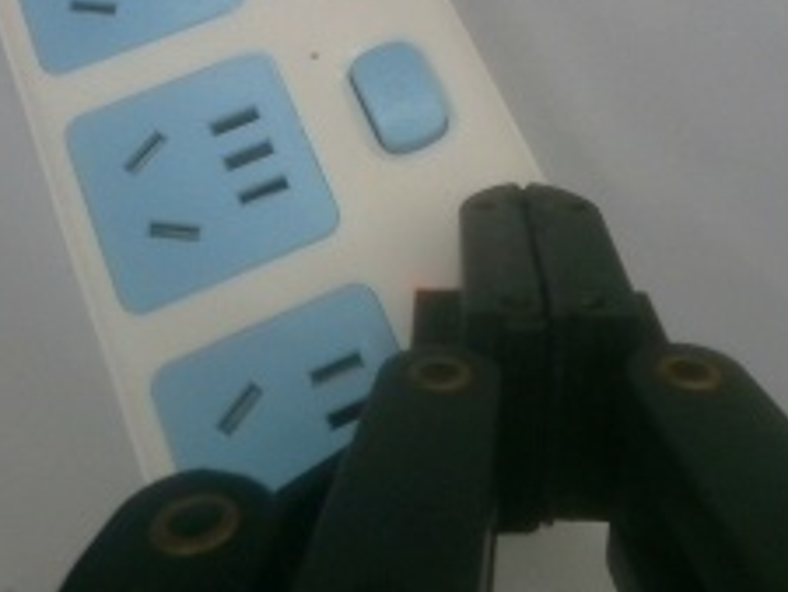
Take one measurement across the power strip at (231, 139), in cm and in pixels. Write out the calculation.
True span ≈ 7.0 cm
Edges: (55, 198), (477, 57)
Span in the image = sqrt((477 - 55)^2 + (198 - 57)^2) = 445 px
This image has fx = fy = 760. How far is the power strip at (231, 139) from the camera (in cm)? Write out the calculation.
Distance from the camera = focal length * true span / span in the image = 760 * 7.0 / 445 = 12.0 cm
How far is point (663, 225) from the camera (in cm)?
15.0
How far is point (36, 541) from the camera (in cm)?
12.7
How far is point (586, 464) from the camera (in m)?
0.080
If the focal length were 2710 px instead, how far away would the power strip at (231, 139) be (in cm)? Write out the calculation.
Distance from the camera = focal length * true span / span in the image = 2710 * 7.0 / 445 = 42.6 cm
